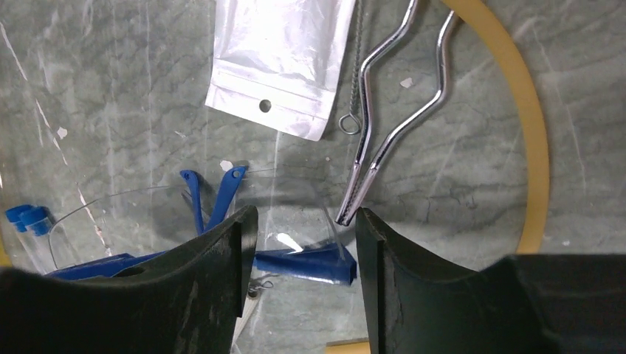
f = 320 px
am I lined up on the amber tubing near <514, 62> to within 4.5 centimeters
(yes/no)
No
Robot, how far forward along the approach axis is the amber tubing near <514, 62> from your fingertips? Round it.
2 centimeters
